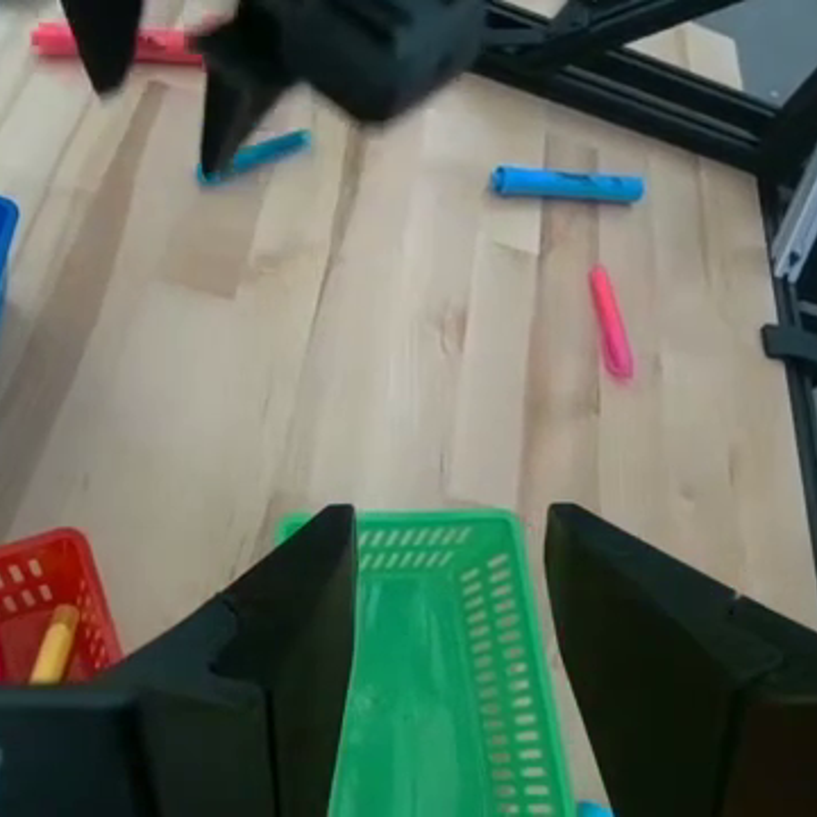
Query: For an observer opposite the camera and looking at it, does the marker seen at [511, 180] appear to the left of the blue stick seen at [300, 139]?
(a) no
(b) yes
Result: b
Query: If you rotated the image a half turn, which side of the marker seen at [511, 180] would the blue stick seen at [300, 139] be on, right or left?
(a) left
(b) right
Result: b
